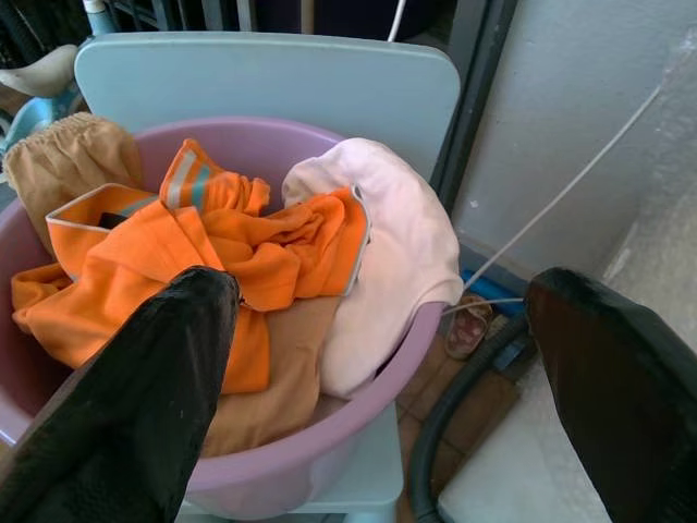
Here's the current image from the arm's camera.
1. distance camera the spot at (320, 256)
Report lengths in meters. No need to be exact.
0.34 meters
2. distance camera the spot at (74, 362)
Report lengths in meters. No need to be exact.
0.27 meters
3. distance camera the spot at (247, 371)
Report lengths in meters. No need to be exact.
0.27 meters
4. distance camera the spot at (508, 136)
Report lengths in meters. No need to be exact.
0.85 meters
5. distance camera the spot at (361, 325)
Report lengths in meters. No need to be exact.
0.31 meters
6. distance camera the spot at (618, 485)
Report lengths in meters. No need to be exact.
0.07 meters
